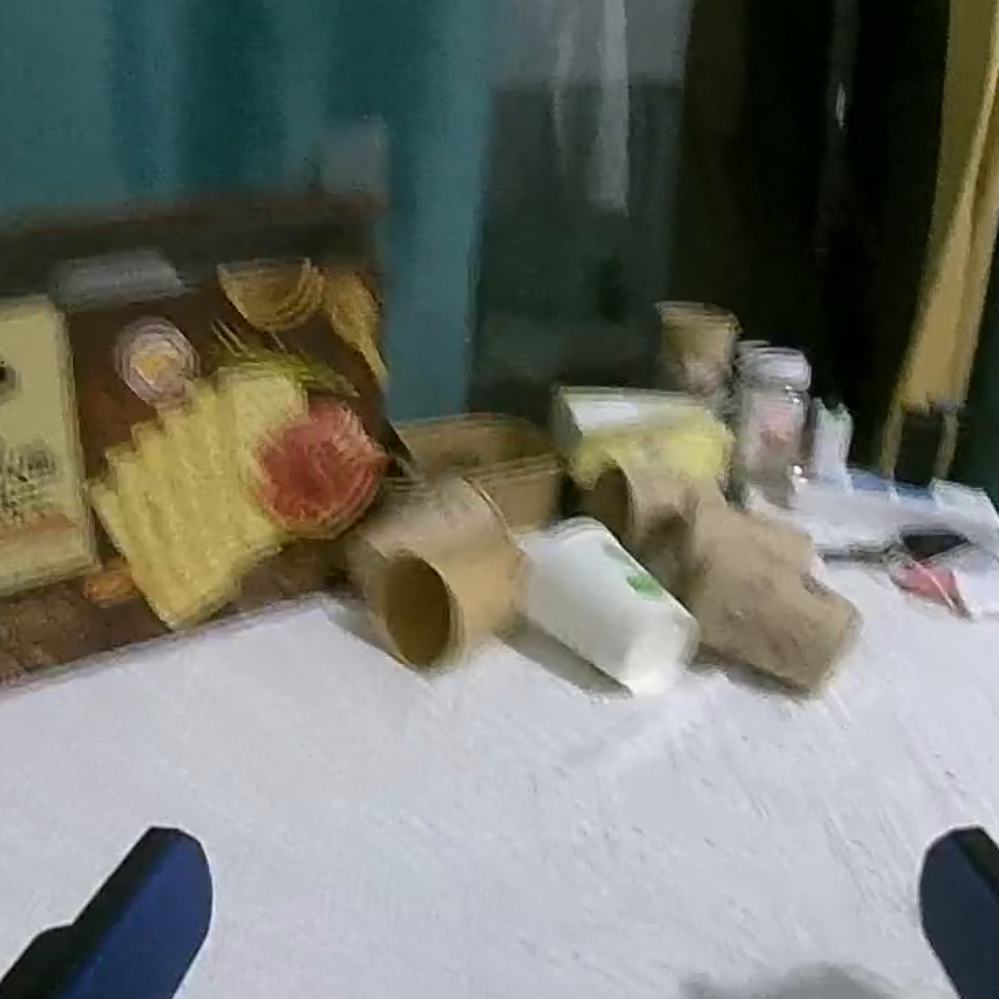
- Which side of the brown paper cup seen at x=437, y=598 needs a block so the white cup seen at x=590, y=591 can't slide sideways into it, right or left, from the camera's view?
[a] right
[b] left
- [a]
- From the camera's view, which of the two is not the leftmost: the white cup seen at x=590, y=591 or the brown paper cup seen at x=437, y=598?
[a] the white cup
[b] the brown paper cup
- [a]
